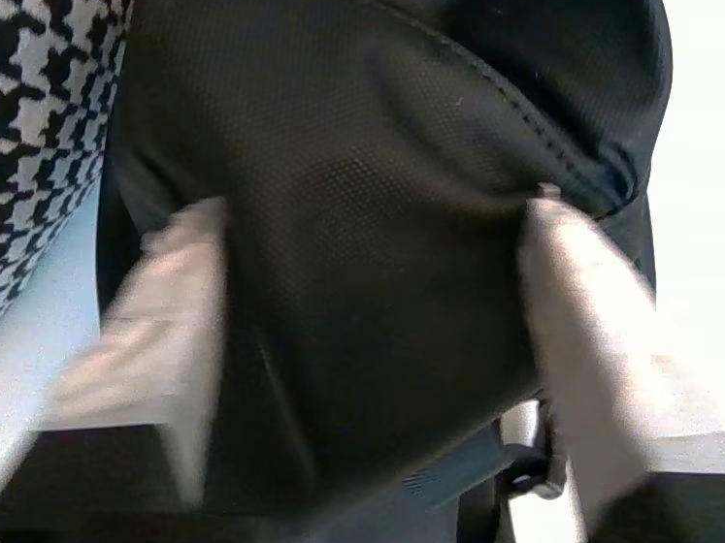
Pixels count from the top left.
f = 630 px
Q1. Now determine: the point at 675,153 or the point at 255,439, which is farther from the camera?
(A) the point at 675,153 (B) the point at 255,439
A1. (A) the point at 675,153

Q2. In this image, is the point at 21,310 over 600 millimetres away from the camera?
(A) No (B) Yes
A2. (A) No

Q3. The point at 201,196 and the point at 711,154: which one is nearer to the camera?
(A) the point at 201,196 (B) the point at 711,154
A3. (A) the point at 201,196

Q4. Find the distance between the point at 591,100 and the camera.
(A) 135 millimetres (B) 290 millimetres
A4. (A) 135 millimetres

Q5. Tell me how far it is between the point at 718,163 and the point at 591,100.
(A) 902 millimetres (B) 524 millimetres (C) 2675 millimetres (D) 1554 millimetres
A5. (B) 524 millimetres

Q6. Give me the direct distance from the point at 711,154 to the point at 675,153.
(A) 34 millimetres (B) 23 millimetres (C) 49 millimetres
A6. (A) 34 millimetres

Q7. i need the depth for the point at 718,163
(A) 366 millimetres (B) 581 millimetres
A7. (B) 581 millimetres

